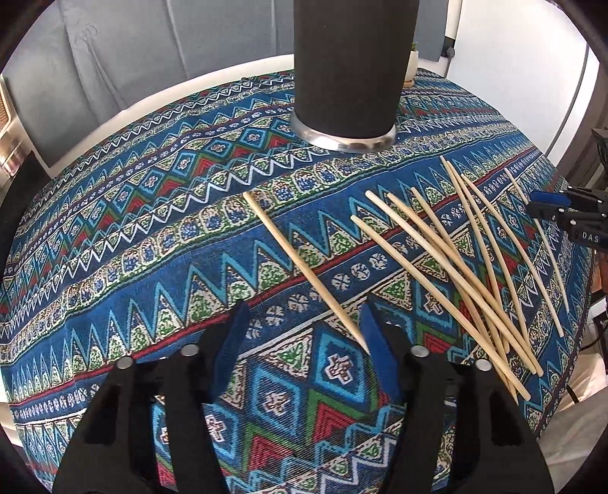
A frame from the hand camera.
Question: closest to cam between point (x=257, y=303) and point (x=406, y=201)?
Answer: Point (x=257, y=303)

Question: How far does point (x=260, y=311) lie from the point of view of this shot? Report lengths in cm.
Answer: 12.5 centimeters

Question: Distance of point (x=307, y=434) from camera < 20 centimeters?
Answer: Yes

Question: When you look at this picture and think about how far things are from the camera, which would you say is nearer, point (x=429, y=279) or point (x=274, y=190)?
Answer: Point (x=429, y=279)

